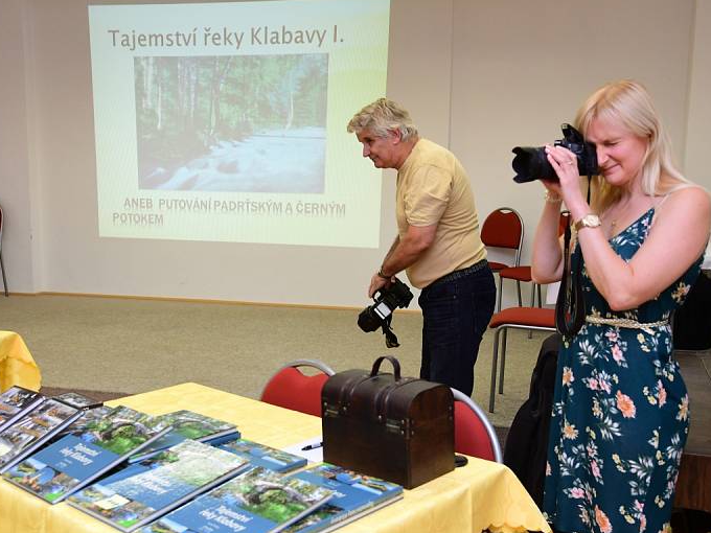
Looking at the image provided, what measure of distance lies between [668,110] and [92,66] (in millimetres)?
4845

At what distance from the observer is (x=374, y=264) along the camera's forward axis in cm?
628

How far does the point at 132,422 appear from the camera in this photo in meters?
1.43

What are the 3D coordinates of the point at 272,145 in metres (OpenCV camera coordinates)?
(-0.70, -1.02, 6.36)

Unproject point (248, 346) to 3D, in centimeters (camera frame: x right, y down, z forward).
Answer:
(-73, 54, 510)

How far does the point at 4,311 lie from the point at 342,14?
3.66 meters

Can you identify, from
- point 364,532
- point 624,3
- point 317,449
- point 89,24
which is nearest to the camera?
point 364,532

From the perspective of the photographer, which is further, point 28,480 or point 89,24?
point 89,24

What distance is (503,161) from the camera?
6.05m

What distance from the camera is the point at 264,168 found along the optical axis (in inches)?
252

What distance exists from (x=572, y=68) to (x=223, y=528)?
214 inches

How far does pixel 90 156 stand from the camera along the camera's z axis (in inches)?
267

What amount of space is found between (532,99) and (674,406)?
188 inches

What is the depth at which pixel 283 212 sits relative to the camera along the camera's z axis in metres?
6.39

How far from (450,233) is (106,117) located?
496 centimetres

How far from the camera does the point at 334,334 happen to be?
17.8 feet

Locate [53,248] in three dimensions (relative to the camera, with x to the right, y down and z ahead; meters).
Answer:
(-2.80, -0.17, 7.01)

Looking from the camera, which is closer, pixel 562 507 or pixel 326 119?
pixel 562 507

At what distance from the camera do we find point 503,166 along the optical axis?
6.06m

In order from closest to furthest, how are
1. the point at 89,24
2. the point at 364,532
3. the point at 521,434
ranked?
the point at 364,532 < the point at 521,434 < the point at 89,24

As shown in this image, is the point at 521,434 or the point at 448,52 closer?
the point at 521,434

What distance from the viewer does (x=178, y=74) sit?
647 cm

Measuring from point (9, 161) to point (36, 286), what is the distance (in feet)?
3.80
